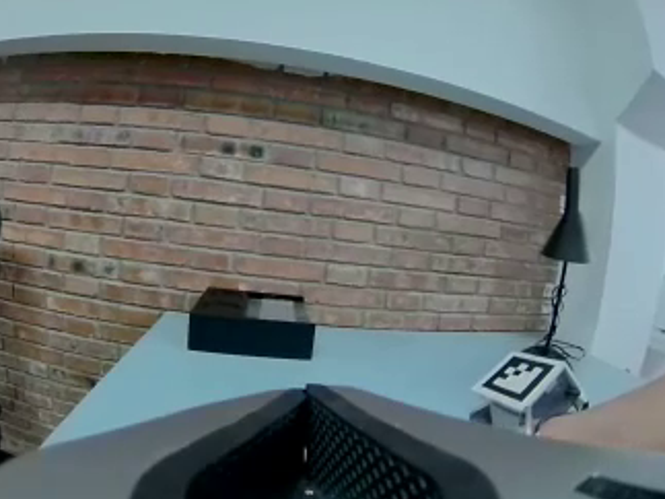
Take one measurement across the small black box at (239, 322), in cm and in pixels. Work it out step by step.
Physical size ≈ 24.2 cm
Opposite edges: (189, 317), (314, 330)
Size in the image = √((314 - 189)² + (330 - 317)²) = 126 px
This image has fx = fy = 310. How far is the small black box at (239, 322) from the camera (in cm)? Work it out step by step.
Depth = focal length · physical size / size in the image = 310 · 24.2 / 126 = 59.5 cm
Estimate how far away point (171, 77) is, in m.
0.715
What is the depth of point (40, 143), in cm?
67.9
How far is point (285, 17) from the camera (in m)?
0.610
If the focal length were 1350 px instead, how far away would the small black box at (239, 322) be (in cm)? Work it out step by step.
Depth = focal length · physical size / size in the image = 1350 · 24.2 / 126 = 259.3 cm
